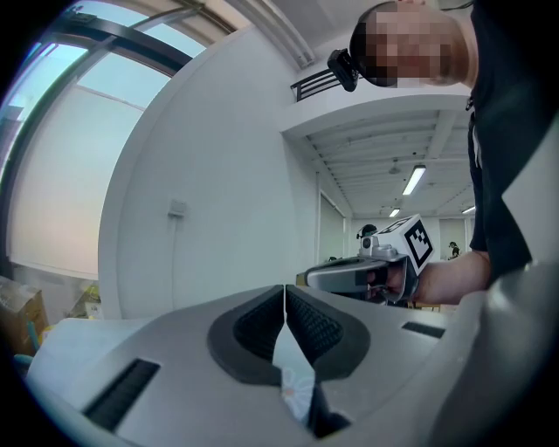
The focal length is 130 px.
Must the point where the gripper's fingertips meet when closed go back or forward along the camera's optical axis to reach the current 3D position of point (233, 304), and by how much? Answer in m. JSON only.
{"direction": "back", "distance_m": 0.035}

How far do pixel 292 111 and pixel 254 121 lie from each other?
68.7cm

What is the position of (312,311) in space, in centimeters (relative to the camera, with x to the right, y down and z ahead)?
(2.0, 5.7, 7.3)

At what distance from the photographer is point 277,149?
1.378 m

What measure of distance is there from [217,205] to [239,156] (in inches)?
17.65

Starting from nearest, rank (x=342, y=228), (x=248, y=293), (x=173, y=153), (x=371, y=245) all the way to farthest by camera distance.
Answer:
1. (x=248, y=293)
2. (x=371, y=245)
3. (x=173, y=153)
4. (x=342, y=228)

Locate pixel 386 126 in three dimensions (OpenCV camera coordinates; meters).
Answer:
(1.431, -1.305, 1.274)

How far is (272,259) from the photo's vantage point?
49.42 inches

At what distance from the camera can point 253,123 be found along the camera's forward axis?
1.079 m

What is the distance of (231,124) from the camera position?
2.884 ft

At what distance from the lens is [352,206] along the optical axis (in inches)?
167.48

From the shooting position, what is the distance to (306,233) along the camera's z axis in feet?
6.197

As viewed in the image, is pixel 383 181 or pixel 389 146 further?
pixel 383 181

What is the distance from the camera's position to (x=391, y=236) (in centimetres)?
16.2

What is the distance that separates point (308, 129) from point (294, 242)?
139.5 centimetres

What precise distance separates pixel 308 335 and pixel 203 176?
0.910 meters

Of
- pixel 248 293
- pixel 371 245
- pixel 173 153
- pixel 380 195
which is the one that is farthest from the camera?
pixel 380 195

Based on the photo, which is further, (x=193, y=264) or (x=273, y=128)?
(x=273, y=128)

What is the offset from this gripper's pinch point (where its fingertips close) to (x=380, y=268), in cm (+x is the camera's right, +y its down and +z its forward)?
(12.2, 0.8, 3.4)

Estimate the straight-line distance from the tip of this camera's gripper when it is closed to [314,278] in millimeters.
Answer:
58

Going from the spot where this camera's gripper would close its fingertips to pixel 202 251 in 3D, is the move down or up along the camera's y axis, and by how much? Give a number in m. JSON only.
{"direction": "down", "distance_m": 0.130}

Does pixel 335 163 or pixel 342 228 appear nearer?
pixel 335 163

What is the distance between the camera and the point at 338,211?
403.7 centimetres

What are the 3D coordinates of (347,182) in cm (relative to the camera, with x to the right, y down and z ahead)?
(155.3, -93.9, 286.3)

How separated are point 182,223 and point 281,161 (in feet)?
3.939

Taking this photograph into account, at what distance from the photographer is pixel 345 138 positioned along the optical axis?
1.692m

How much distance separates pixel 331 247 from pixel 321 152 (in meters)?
2.378
